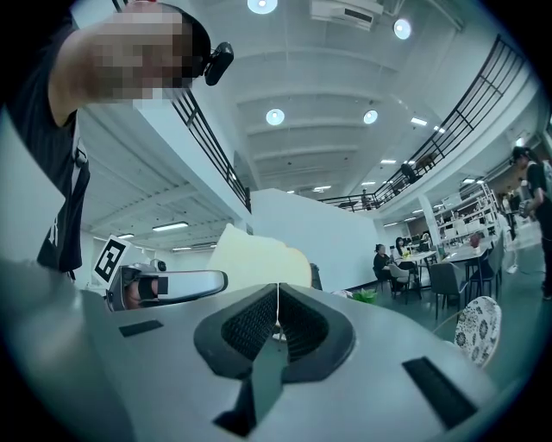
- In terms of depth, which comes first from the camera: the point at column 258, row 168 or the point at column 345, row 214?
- the point at column 345, row 214
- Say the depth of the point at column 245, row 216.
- roughly 11.3 ft
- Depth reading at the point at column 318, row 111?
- roughly 13.8 ft
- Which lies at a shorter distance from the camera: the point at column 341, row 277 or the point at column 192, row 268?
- the point at column 341, row 277
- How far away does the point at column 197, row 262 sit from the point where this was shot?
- roughly 19.7 ft
